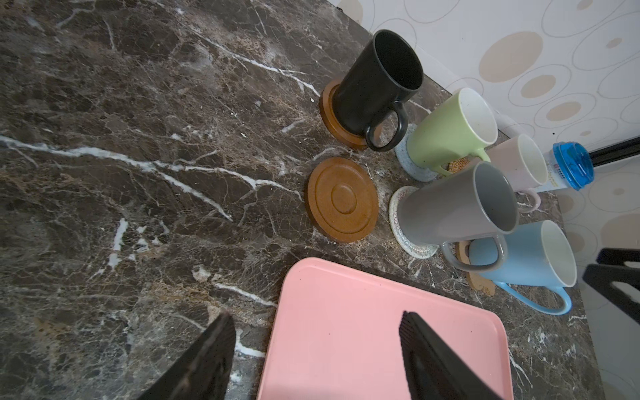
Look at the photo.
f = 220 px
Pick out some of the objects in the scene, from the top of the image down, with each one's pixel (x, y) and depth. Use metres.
black mug: [388, 72], 0.310 m
green mug: [464, 124], 0.291 m
brown wooden coaster: [356, 142], 0.332 m
light pink mug: [519, 158], 0.336 m
white round coaster: [423, 174], 0.387 m
brown wooden coaster: [341, 200], 0.297 m
gray mug: [478, 201], 0.230 m
white round coaster: [426, 251], 0.338 m
light blue mug: [539, 253], 0.289 m
brown wooden coaster: [476, 281], 0.371 m
pink tray: [335, 335], 0.249 m

